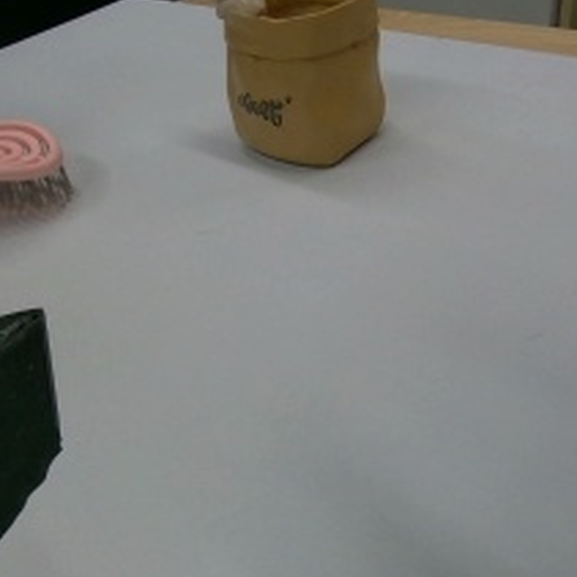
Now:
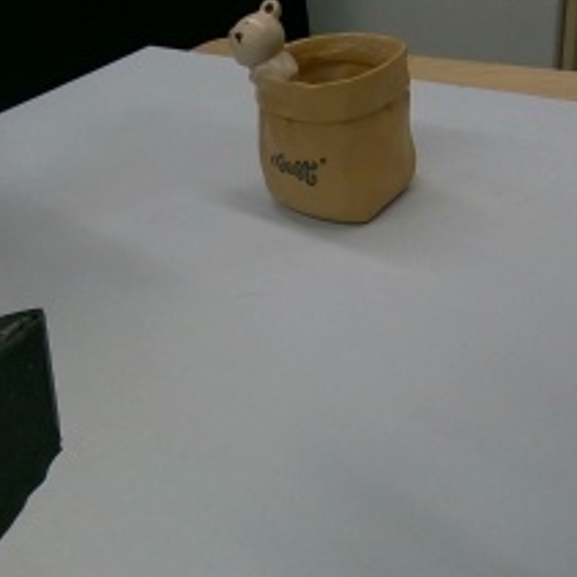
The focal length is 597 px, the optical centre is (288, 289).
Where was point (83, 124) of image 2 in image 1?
[59, 69]
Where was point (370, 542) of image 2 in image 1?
[305, 460]
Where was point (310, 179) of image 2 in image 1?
[275, 119]
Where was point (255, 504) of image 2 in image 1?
[198, 425]
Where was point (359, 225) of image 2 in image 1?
[324, 168]
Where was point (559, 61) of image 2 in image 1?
[555, 30]
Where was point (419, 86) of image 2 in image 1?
[396, 35]
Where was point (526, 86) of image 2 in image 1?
[507, 40]
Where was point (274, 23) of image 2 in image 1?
out of view
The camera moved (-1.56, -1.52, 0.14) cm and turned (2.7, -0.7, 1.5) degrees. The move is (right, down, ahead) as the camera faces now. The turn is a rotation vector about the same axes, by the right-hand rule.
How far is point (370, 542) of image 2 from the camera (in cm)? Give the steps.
Match in image 1: (305, 460)
Lens distortion: small
With the camera's turn undone = (305, 460) rotated by (-2.7, 0.7, -1.5) degrees = (318, 490)
Shift in x = 318 − 370 = -52 px
Pixels from centre = 318 − 288 = 30 px
Depth = (focal length × move right − pixels from centre × move ahead) / shift = (597 × (-1.56) − 30 × 0.14) / (-52) = (-931.32 − 4.2) / (-52) = -935.52 / (-52) = 18.0 cm
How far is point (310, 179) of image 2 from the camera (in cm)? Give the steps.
Match in image 1: (275, 119)
Lens distortion: small
With the camera's turn undone = (275, 119) rotated by (-2.7, 0.7, -1.5) degrees = (278, 149)
Shift in x = 278 − 310 = -32 px
Pixels from centre = 278 − 288 = -10 px
Depth = (focal length × move right − pixels from centre × move ahead) / shift = (597 × (-1.56) − (-10) × 0.14) / (-32) = (-931.32 − (-1.4)) / (-32) = -929.92 / (-32) = 29.1 cm
